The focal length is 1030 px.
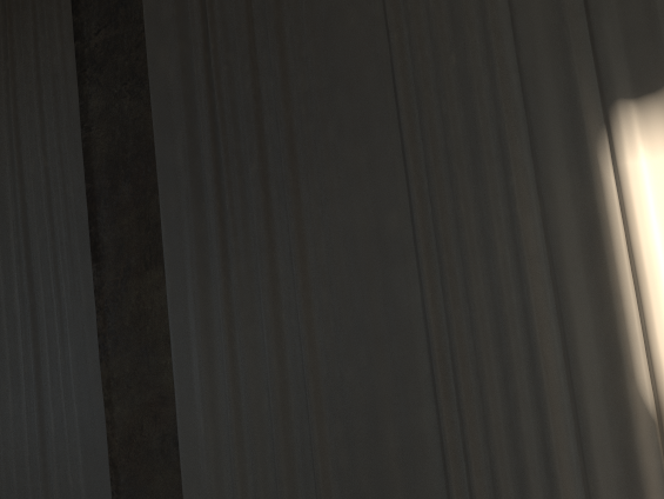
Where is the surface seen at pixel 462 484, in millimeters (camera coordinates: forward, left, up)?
(7500, -962, -1716)

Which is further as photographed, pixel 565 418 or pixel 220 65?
pixel 220 65

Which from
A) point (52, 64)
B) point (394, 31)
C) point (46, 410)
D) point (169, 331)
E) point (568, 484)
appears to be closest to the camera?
point (568, 484)

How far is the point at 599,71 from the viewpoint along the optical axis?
302 inches

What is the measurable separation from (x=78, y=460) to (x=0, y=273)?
2.33 m

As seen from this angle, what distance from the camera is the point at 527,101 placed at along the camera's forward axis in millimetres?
7839

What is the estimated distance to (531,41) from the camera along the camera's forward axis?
25.9 feet

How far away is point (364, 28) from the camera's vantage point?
8775mm

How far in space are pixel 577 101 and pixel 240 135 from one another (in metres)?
3.07

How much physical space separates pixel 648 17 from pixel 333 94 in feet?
8.30

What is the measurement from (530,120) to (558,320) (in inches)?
57.9

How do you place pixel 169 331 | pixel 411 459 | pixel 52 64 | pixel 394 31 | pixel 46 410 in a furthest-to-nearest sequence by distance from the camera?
1. pixel 52 64
2. pixel 46 410
3. pixel 169 331
4. pixel 394 31
5. pixel 411 459

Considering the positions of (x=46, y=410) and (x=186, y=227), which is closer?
(x=186, y=227)

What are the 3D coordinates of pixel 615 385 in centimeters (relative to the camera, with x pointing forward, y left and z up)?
(704, -190, -92)

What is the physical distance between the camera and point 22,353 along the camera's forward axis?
1032 cm

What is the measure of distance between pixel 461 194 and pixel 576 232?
0.95m

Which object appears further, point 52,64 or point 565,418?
point 52,64

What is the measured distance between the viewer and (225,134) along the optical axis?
369 inches

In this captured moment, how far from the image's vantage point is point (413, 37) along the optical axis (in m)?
8.47

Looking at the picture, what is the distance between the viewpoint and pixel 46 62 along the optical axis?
11.0 meters

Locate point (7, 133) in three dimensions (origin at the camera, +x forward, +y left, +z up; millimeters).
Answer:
(11045, 3442, 1221)

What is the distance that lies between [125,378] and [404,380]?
3.14 meters

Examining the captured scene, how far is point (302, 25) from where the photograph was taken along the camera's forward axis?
9181mm
